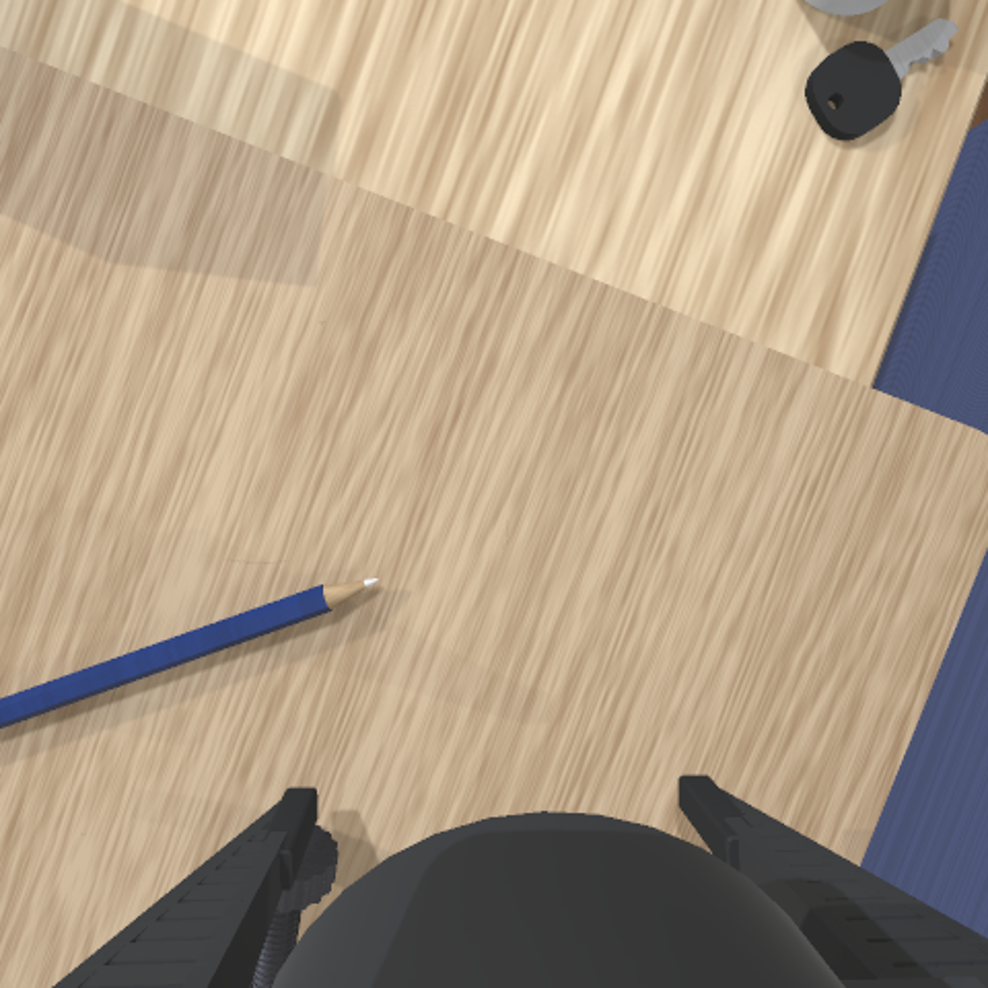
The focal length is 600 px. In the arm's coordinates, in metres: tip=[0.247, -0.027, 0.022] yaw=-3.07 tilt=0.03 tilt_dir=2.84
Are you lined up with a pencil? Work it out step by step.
Pencil: pixel (118, 672)
Where the gripper would land: (487, 752)
Offset right in the image ~ -0.091 m
Offset up in the image ~ 0.028 m
Image right, in the arm's axes = (cos(yaw), sin(yaw)) = (cos(-3.07), sin(-3.07)) = (-0.997, -0.072)
Image up, in the arm's axes = (-sin(yaw), cos(yaw)) = (0.072, -0.997)
Move = offset right * image right + offset up * image up = -0.091 * (-0.997, -0.072) + 0.028 * (0.072, -0.997) = (0.093, -0.021) m
Target = tip + move = (0.247, -0.027) + (0.093, -0.021) = (0.340, -0.048) m
Length of the move = sqrt(0.093**2 + (-0.021)**2) = 0.095 m
Lined up (within 0.02 m)? 0.095 >= 0.02, so no
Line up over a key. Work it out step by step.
Key: pixel (869, 81)
Where the gripper would land: (487, 752)
Offset right in the image ~ 0.100 m
Offset up in the image ~ 0.169 m
Image right, in the arm's axes = (cos(yaw), sin(yaw)) = (cos(-3.07), sin(-3.07)) = (-0.997, -0.072)
Image up, in the arm's axes = (-sin(yaw), cos(yaw)) = (0.072, -0.997)
Move = offset right * image right + offset up * image up = 0.100 * (-0.997, -0.072) + 0.169 * (0.072, -0.997) = (-0.088, -0.176) m
Target = tip + move = (0.247, -0.027) + (-0.088, -0.176) = (0.159, -0.203) m
Length of the move = sqrt((-0.088)**2 + (-0.176)**2) = 0.197 m
Lined up to begin with (within 0.02 m)? 0.197 >= 0.02, so no
